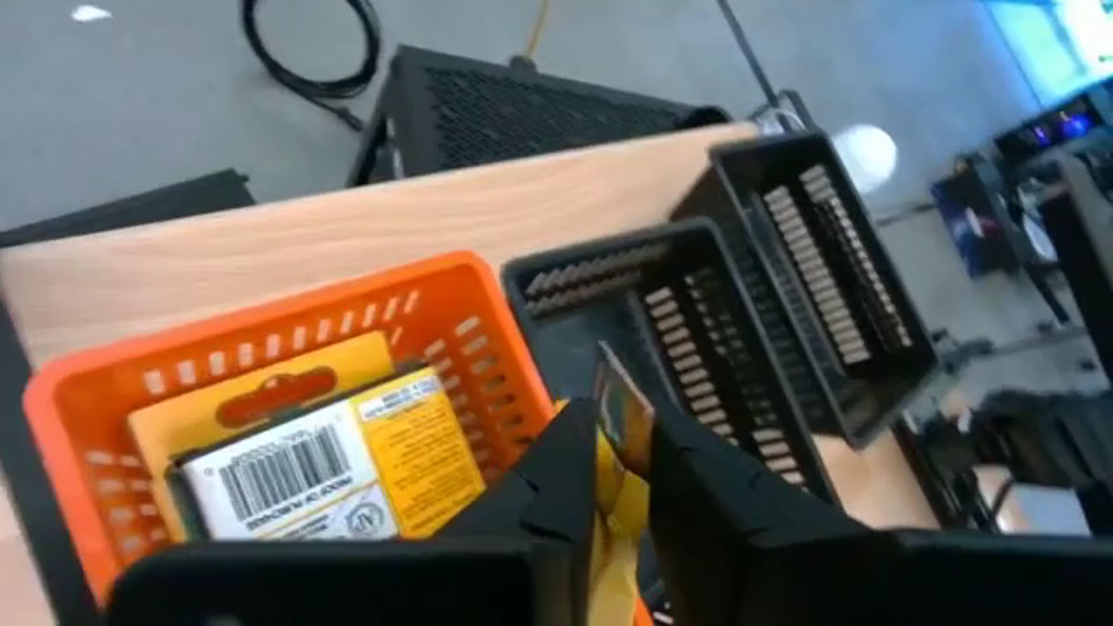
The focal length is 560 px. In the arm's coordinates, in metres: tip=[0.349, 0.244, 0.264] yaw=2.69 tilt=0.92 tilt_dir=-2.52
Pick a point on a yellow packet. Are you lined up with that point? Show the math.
Yellow packet: pixel (613, 456)
Going straight down, the gripper lands at: (458, 472)
Error right in the image ~ -0.002 m
Error up in the image ~ -0.009 m, after correcting for the viewing angle (in raw pixels, the point is above the landing spot)
Image right, in the arm's axes = (cos(yaw), sin(yaw)) = (cos(2.69), sin(2.69)) = (-0.900, 0.436)
Image up, in the arm's axes = (-sin(yaw), cos(yaw)) = (-0.436, -0.900)
Move = error right * image right + error up * image up = -0.002 * (-0.900, 0.436) + (-0.009) * (-0.436, -0.900) = (0.006, 0.007) m
Target = tip + move = (0.349, 0.244) + (0.006, 0.007) = (0.355, 0.251) m
Distance to move = sqrt(0.006**2 + 0.007**2) = 0.009 m
Lined up (within 0.02 m)? 0.009 < 0.02, so yes
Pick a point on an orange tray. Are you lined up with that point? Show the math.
Orange tray: pixel (106, 392)
Going straight down, the gripper lands at: (458, 472)
Error right in the image ~ -0.089 m
Error up in the image ~ 0.009 m
Image right, in the arm's axes = (cos(yaw), sin(yaw)) = (cos(2.69), sin(2.69)) = (-0.900, 0.436)
Image up, in the arm's axes = (-sin(yaw), cos(yaw)) = (-0.436, -0.900)
Move = error right * image right + error up * image up = -0.089 * (-0.900, 0.436) + 0.009 * (-0.436, -0.900) = (0.076, -0.047) m
Target = tip + move = (0.349, 0.244) + (0.076, -0.047) = (0.425, 0.197) m
Distance to move = sqrt(0.076**2 + (-0.047)**2) = 0.089 m
Lined up (within 0.02 m)? 0.089 >= 0.02, so no
